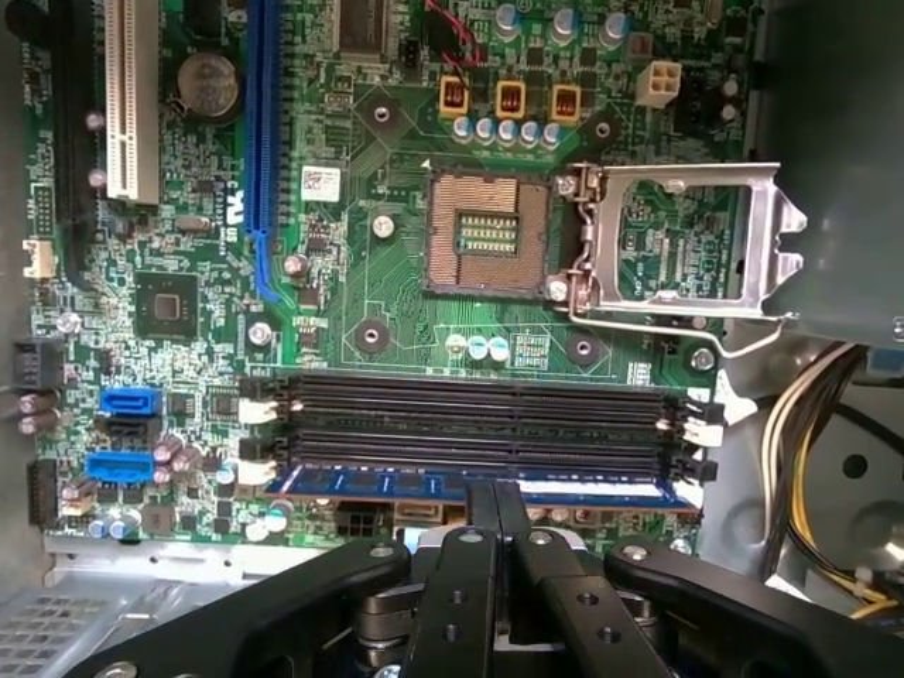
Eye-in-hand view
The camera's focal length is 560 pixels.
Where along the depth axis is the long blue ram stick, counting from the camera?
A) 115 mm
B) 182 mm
B) 182 mm
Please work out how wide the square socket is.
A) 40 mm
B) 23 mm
A) 40 mm
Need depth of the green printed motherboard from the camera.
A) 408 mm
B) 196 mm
B) 196 mm
